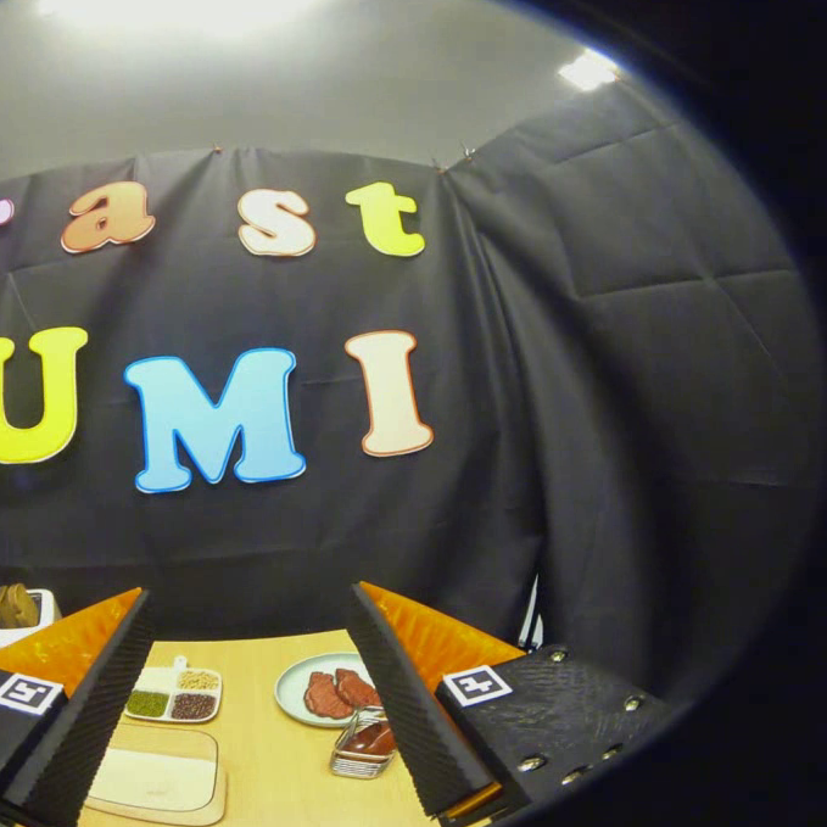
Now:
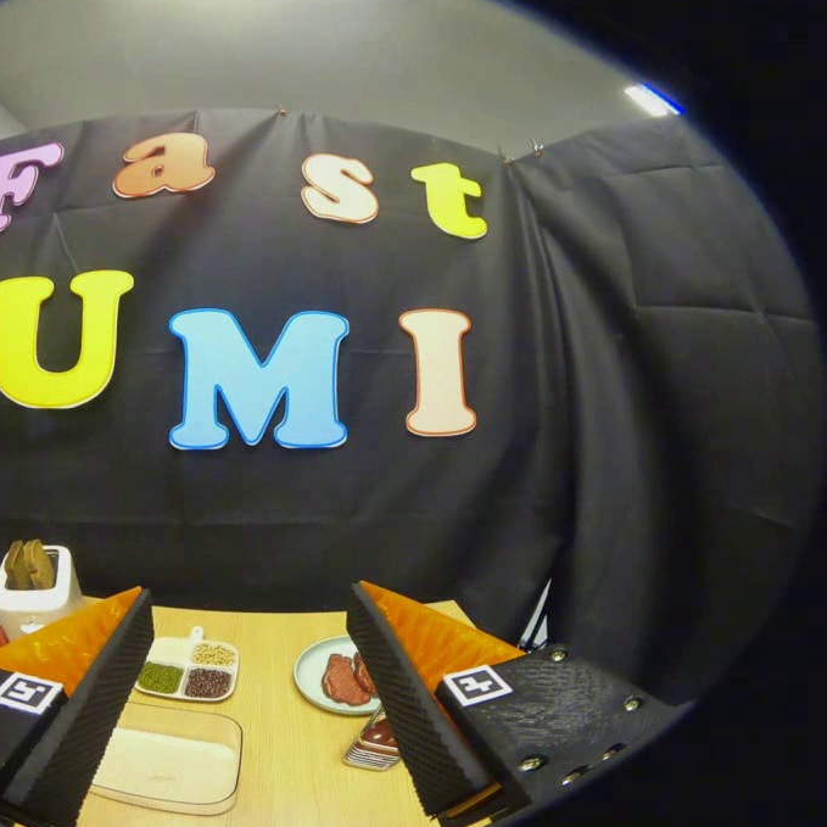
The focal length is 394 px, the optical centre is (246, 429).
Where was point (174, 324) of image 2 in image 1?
[129, 375]
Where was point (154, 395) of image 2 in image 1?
[117, 443]
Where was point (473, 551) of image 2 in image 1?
[450, 559]
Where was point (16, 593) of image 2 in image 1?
[5, 632]
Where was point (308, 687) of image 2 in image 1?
[290, 704]
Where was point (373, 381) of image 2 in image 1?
[325, 410]
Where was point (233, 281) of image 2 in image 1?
[181, 327]
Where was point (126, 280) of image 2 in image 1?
[80, 336]
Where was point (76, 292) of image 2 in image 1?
[35, 351]
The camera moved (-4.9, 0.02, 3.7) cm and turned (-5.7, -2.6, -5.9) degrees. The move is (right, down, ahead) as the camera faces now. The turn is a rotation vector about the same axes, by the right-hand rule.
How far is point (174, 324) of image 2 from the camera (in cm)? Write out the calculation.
Match in image 1: (129, 375)
Lens distortion: too large to triangulate
Depth: about 73.9 cm
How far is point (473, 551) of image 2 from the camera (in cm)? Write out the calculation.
Match in image 1: (450, 559)
Lens distortion: too large to triangulate
Depth: about 79.9 cm
